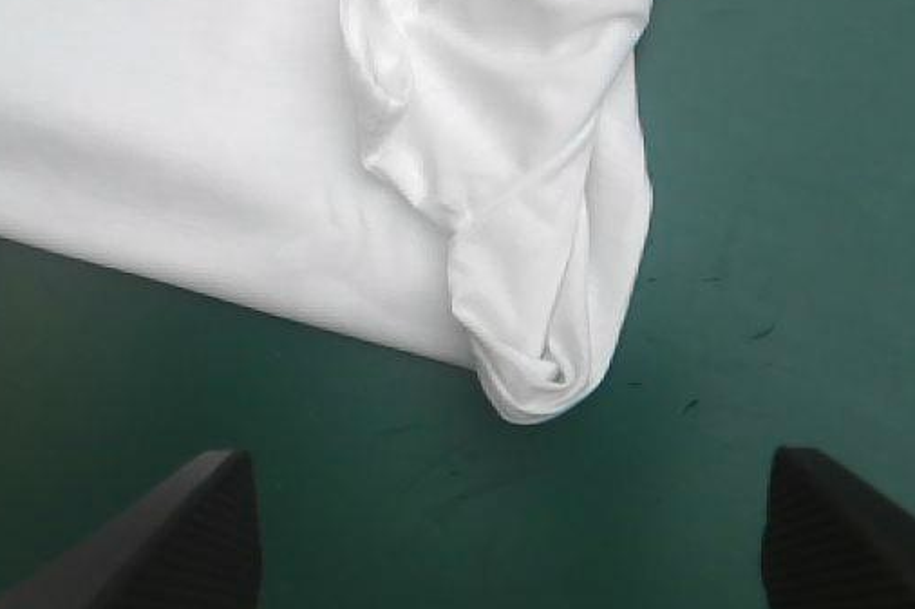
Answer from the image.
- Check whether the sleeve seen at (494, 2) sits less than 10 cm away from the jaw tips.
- no
